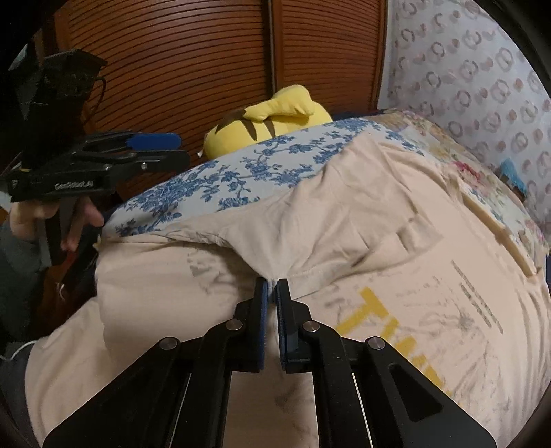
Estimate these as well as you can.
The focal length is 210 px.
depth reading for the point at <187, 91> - 54 cm
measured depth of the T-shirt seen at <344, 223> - 18 cm
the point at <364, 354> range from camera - 7 cm
